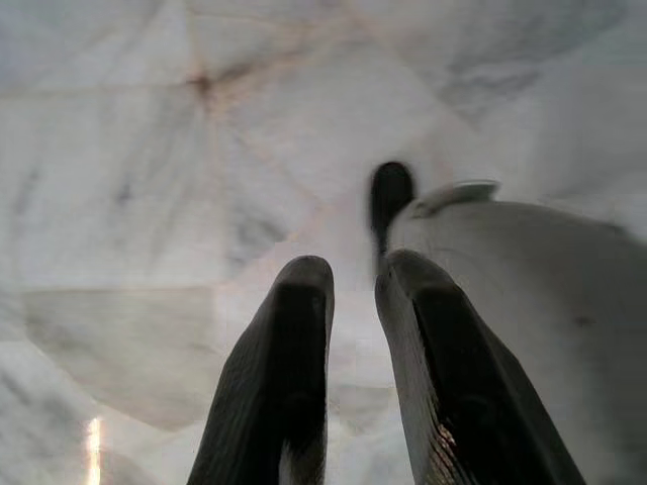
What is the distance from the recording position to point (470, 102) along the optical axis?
0.601 metres

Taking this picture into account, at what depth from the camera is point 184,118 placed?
25.45 inches

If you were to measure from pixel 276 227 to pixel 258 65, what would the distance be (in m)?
0.247

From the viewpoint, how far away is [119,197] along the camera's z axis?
684mm

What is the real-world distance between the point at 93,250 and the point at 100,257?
0.017m

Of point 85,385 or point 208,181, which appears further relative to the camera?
point 85,385

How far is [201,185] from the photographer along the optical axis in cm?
66.1

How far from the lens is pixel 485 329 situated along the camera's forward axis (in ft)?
0.222

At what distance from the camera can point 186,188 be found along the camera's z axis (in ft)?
2.181

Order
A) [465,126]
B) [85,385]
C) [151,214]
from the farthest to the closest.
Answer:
[85,385], [151,214], [465,126]

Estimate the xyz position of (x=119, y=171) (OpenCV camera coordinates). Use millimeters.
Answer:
(-343, -111, 677)

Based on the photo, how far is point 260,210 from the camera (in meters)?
0.655

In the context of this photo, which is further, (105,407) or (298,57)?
(105,407)

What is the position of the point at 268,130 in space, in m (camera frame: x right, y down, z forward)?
(-0.093, -0.166, 0.634)

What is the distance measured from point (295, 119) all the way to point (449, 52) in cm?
24.2

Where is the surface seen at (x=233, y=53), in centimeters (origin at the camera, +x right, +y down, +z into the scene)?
(-14.5, -28.0, 62.2)

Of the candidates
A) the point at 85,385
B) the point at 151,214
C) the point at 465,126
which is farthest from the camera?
the point at 85,385

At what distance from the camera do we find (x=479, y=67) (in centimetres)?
59.3

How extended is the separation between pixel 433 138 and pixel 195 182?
1.229 feet

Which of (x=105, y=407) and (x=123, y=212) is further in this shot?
(x=105, y=407)

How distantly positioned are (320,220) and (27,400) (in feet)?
2.247

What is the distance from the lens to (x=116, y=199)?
685mm

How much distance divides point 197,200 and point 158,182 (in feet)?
0.237
